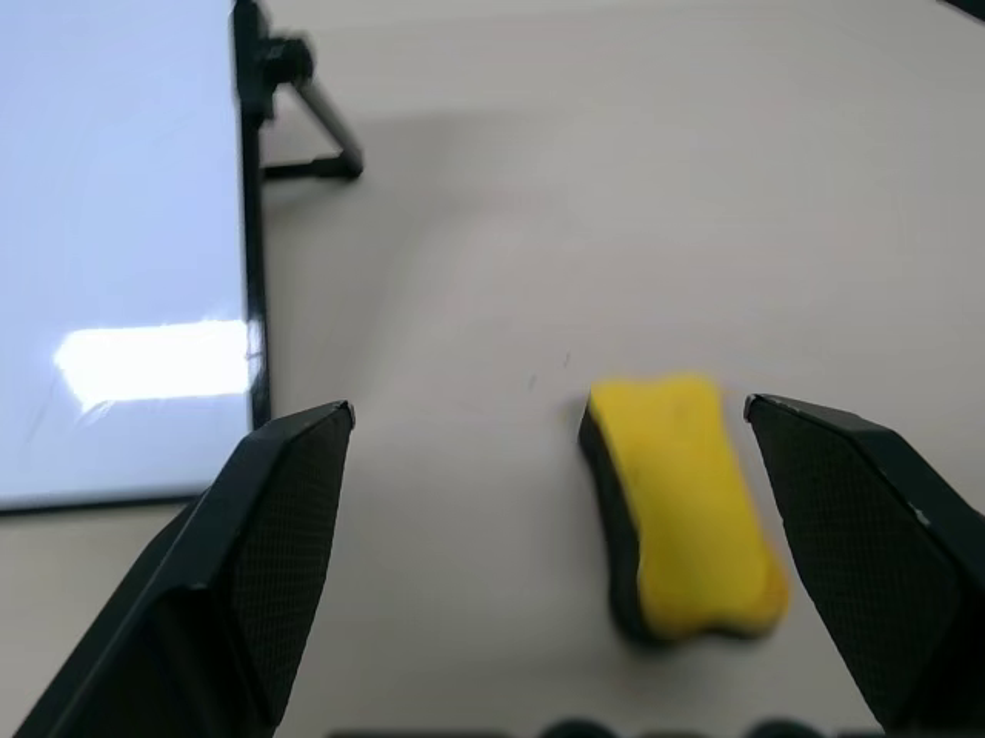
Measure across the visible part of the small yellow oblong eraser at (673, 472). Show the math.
Real size ≈ 6.9 cm
Opposite edges: (656, 379), (705, 633)
Apparent size = √((705 - 656)² + (633 - 379)²) = 259 px
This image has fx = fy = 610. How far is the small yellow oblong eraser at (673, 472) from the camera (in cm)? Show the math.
Depth = focal length · real size / apparent size = 610 · 6.9 / 259 = 16.3 cm
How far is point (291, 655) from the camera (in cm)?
7.4
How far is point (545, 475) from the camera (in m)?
0.180
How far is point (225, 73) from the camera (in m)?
0.183
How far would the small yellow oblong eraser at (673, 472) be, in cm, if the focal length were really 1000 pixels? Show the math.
Depth = focal length · real size / apparent size = 1000 · 6.9 / 259 = 26.6 cm
